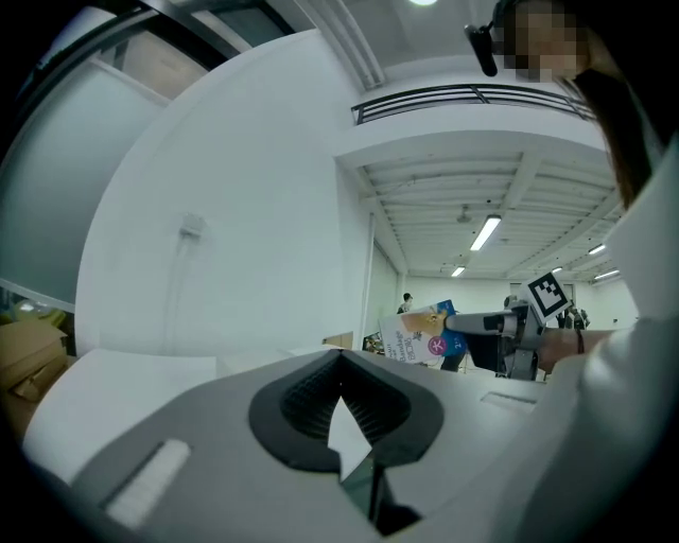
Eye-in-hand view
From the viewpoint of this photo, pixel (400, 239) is 3.70 m away.
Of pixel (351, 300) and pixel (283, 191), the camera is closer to pixel (283, 191).
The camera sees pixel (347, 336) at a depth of 1.68 m.
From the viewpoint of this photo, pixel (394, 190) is 2.07 m away.
